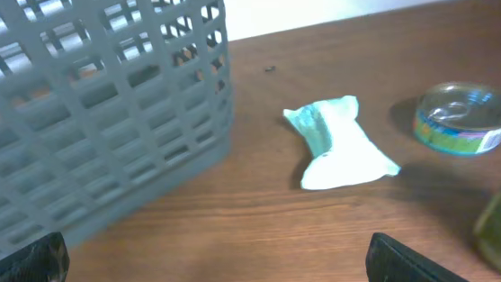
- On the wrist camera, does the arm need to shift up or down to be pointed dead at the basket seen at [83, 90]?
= up
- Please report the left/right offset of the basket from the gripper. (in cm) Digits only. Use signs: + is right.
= -9.6
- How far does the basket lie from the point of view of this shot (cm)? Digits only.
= 20.2
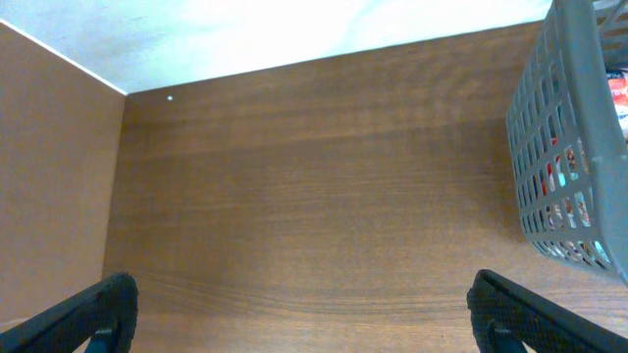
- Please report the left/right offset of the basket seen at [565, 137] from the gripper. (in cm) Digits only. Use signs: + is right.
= 17.3
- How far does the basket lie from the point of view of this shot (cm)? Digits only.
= 21.6
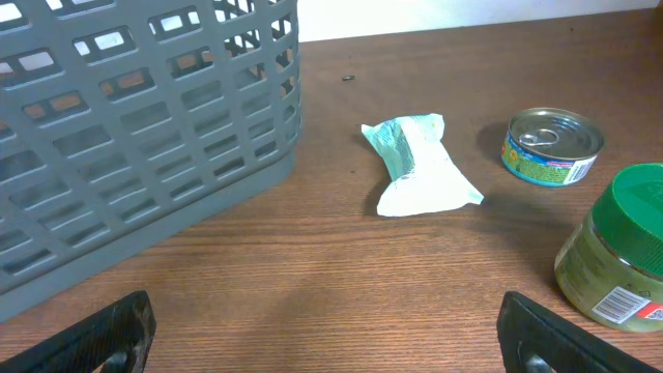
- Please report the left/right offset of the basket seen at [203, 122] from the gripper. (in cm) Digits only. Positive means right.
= -9.2
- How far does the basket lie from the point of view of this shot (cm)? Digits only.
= 24.4
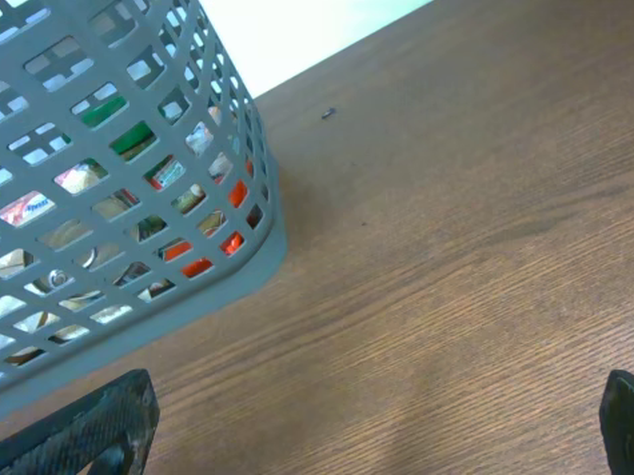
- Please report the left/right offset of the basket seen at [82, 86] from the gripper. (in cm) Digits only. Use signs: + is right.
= -14.6
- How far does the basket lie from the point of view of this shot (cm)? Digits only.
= 20.7
